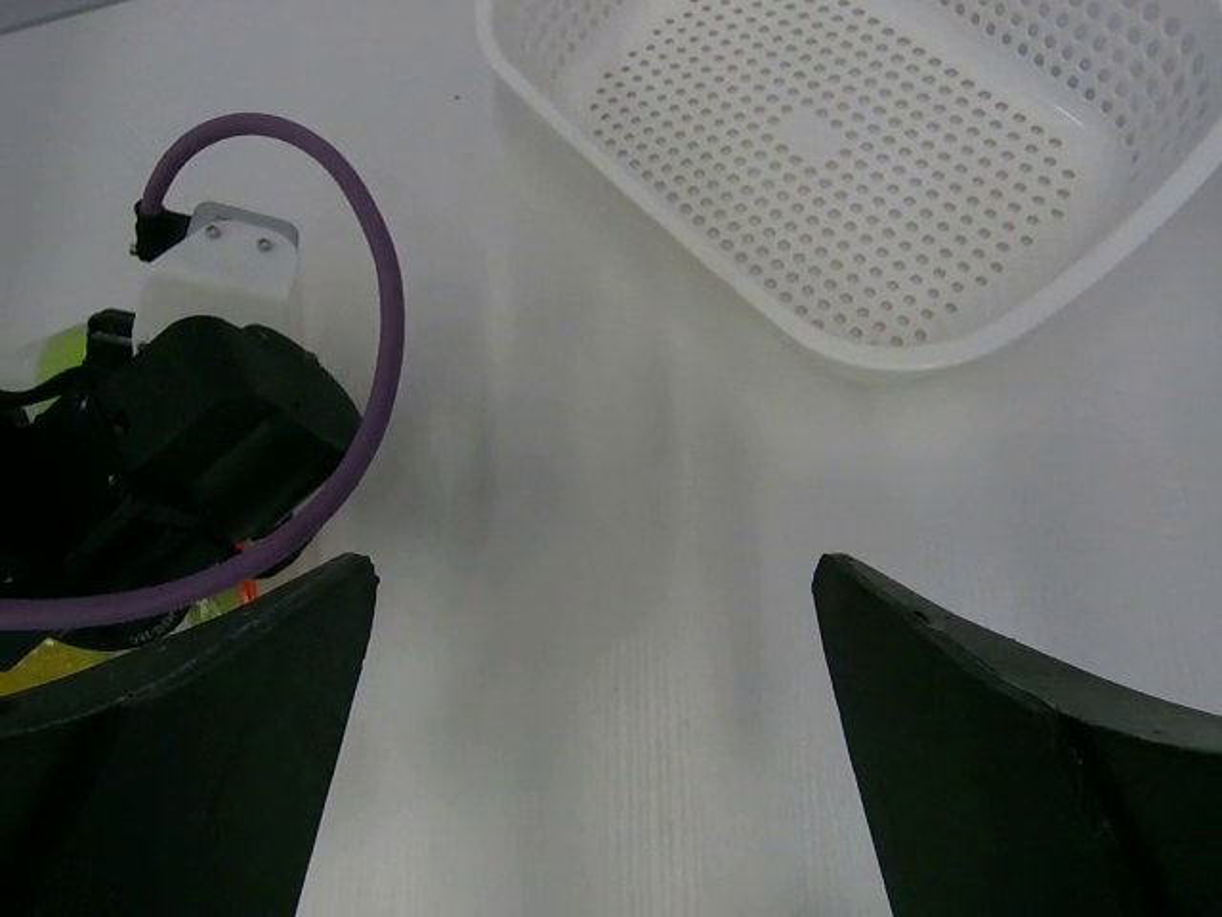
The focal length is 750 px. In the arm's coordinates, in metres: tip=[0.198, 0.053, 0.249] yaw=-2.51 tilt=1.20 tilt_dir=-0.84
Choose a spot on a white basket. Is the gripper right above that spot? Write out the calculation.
White basket: at (909, 176)
Where the gripper would land: (718, 653)
Gap right in the image ≈ 0.117 m
Gap up in the image ≈ 0.253 m
Image right, in the arm's axes = (cos(yaw), sin(yaw)) = (cos(-2.51), sin(-2.51)) = (-0.807, -0.590)
Image up, in the arm's axes = (-sin(yaw), cos(yaw)) = (0.590, -0.807)
Move = gap right · image right + gap up · image up = 0.117 · (-0.807, -0.590) + 0.253 · (0.590, -0.807) = (0.055, -0.273) m
New position = tip + move = (0.198, 0.053) + (0.055, -0.273) = (0.253, -0.220) m
Distance to move = √(0.055² + (-0.273)²) = 0.278 m
Lined up (within 0.02 m)? 0.278 ≥ 0.02, so no
